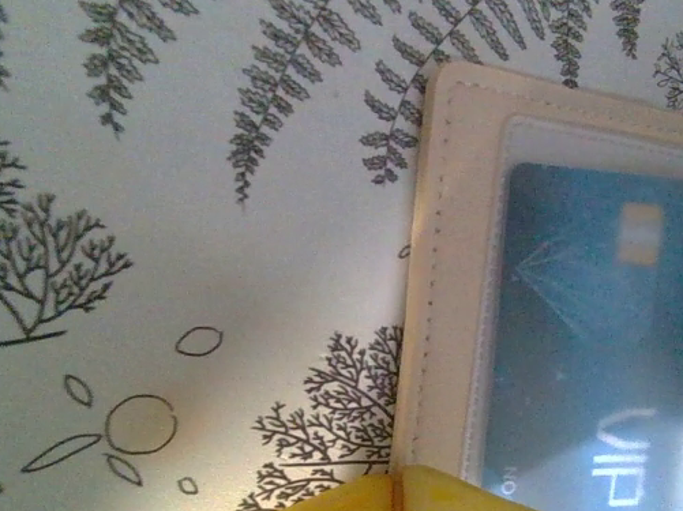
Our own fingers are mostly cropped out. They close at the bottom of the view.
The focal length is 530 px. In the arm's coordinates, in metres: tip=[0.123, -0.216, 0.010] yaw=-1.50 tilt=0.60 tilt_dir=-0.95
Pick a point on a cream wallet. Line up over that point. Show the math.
Cream wallet: at (451, 244)
Going straight down, the gripper lands at: (397, 494)
Offset right in the picture: about 0.011 m
Offset up in the picture: about 0.043 m
Picture right, in the arm's axes = (cos(yaw), sin(yaw)) = (cos(-1.50), sin(-1.50)) = (0.071, -0.997)
Picture up, in the arm's axes = (-sin(yaw), cos(yaw)) = (0.997, 0.071)
Move = offset right * picture right + offset up * picture up = 0.011 * (0.071, -0.997) + 0.043 * (0.997, 0.071) = (0.044, -0.008) m
New position = tip + move = (0.123, -0.216) + (0.044, -0.008) = (0.167, -0.224) m
Distance to move = sqrt(0.044^2 + (-0.008)^2) = 0.045 m
Lined up to begin with (within 0.02 m)? 0.045 >= 0.02, so no
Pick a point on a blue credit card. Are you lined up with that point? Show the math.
Blue credit card: at (601, 367)
Going straight down, the gripper lands at: (397, 494)
Offset right in the picture: about 0.046 m
Offset up in the picture: about 0.017 m
Picture right, in the arm's axes = (cos(yaw), sin(yaw)) = (cos(-1.50), sin(-1.50)) = (0.071, -0.997)
Picture up, in the arm's axes = (-sin(yaw), cos(yaw)) = (0.997, 0.071)
Move = offset right * picture right + offset up * picture up = 0.046 * (0.071, -0.997) + 0.017 * (0.997, 0.071) = (0.020, -0.045) m
New position = tip + move = (0.123, -0.216) + (0.020, -0.045) = (0.143, -0.261) m
Distance to move = sqrt(0.020^2 + (-0.045)^2) = 0.049 m
Lined up (within 0.02 m)? 0.049 >= 0.02, so no
